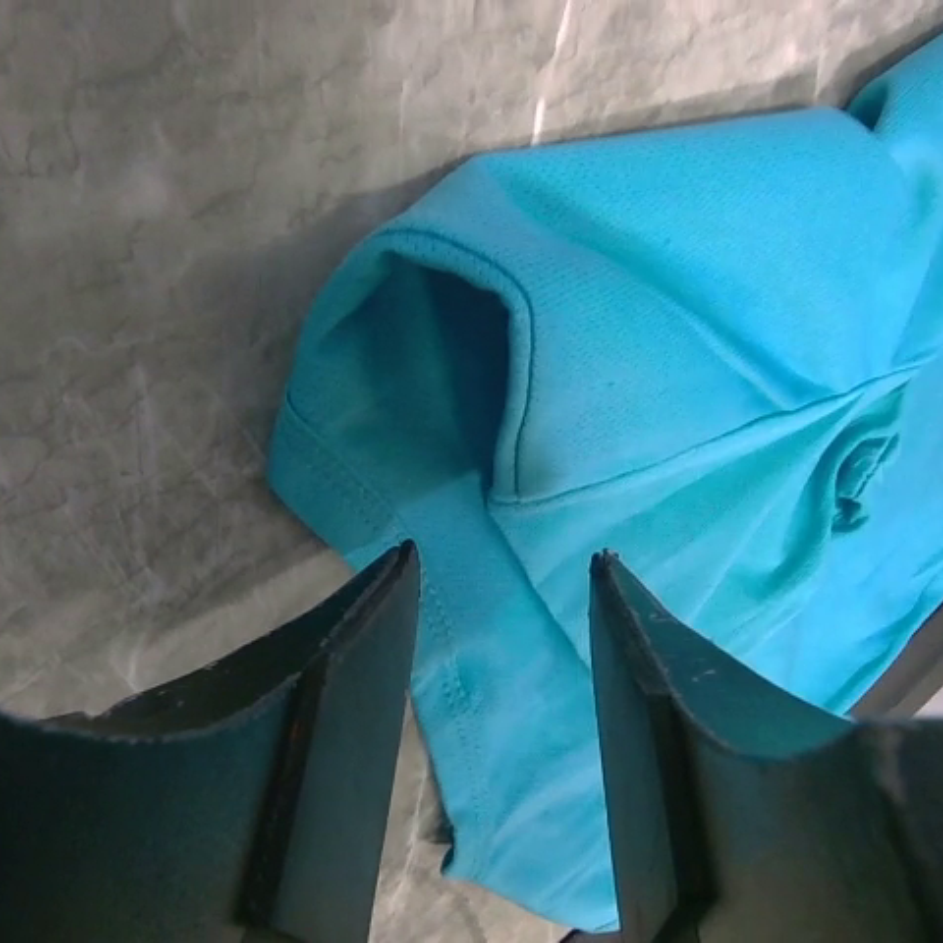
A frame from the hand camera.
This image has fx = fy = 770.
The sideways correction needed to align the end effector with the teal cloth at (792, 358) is 7.0 centimetres to the right.
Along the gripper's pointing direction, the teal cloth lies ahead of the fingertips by 6.5 centimetres.
